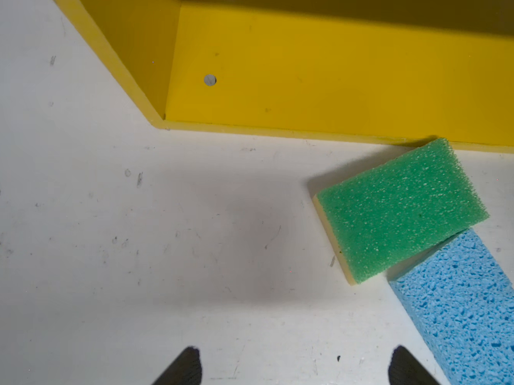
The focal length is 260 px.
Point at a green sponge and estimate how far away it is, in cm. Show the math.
Location: (411, 202)
Edge pixels: (330, 241), (465, 174)
Size in pixels = √((465 - 330)² + (241 - 174)²) = 151 px
Actual size ≈ 11.6 cm
Depth = focal length × actual size / size in pixels = 260 × 11.6 / 151 = 20.0 cm
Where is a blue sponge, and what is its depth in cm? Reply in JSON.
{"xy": [509, 374], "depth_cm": 17.8}
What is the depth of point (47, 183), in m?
0.19
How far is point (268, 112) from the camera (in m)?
0.21
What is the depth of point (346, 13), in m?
0.23
